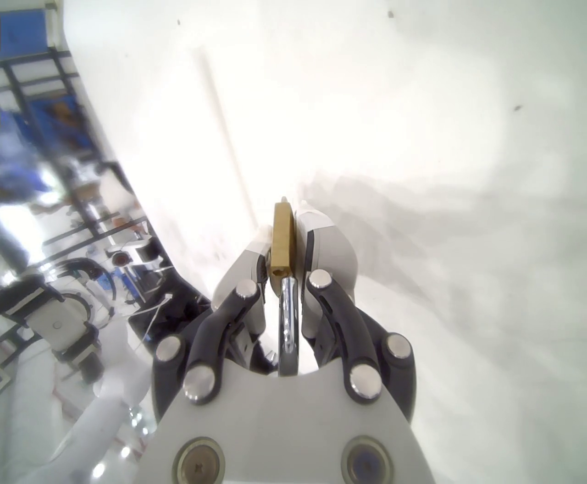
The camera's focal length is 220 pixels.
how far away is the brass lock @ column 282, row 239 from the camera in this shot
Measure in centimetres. about 9.1 centimetres
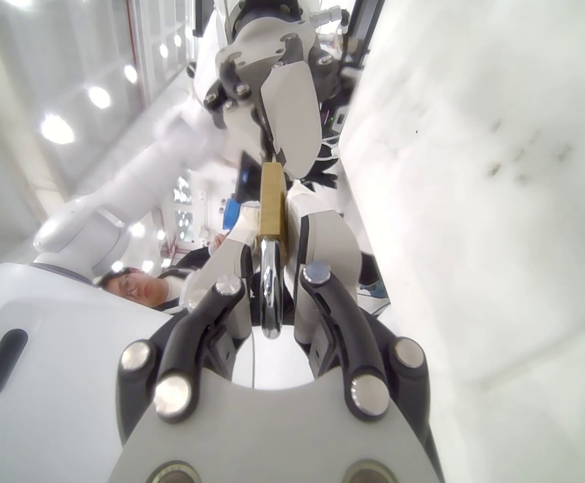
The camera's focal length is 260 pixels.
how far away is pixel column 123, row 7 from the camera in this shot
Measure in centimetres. about 346.3 centimetres
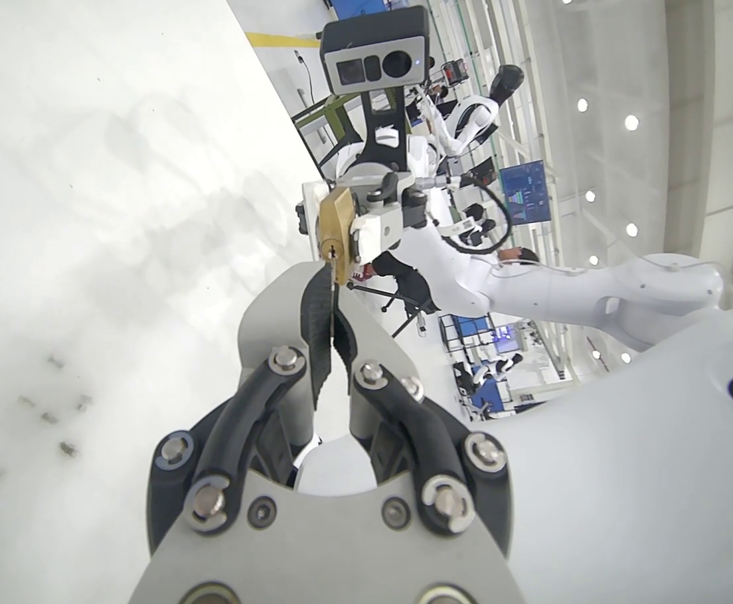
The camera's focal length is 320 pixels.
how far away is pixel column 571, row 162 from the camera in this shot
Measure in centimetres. about 512.8 centimetres
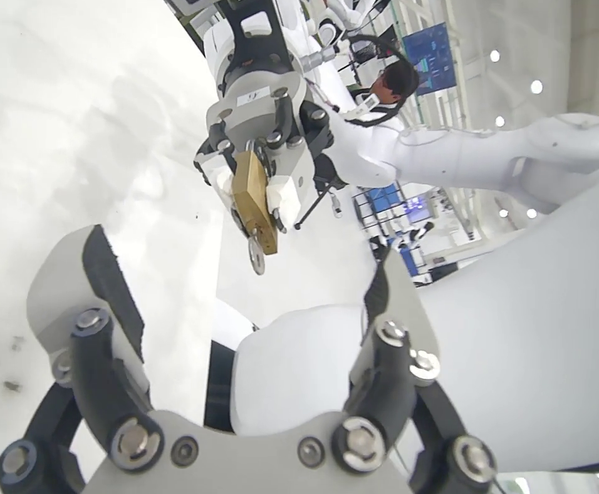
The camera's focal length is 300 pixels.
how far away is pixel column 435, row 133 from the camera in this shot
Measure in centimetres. about 50.0 centimetres
